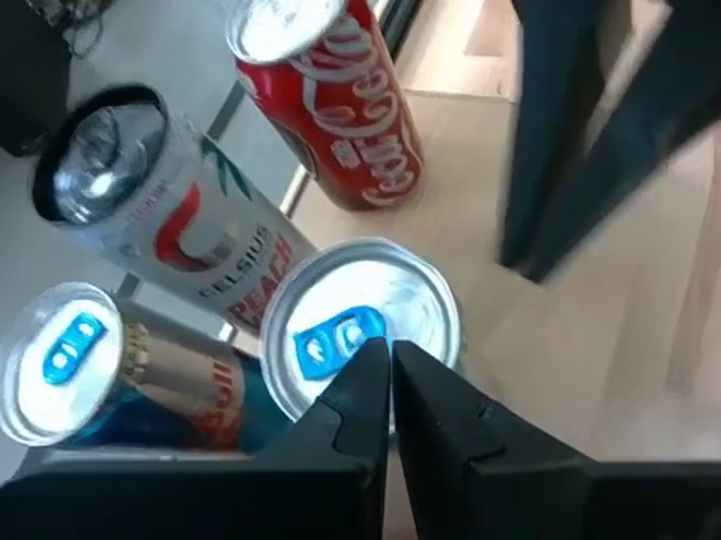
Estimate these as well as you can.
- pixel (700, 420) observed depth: 23.9 centimetres
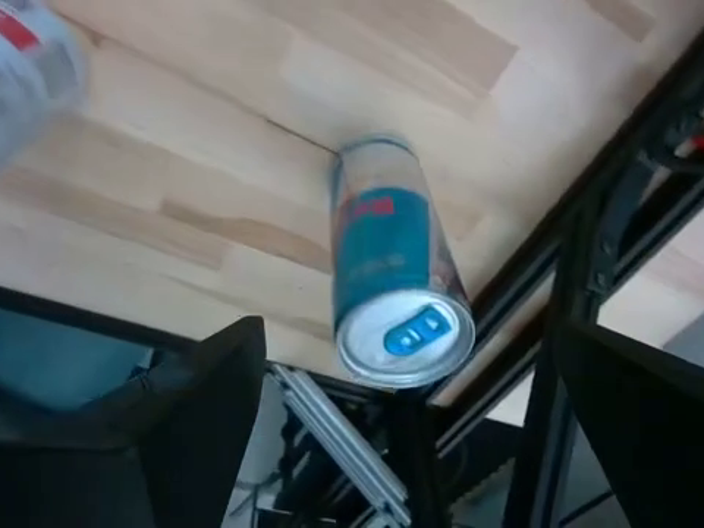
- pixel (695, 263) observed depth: 31.5 centimetres
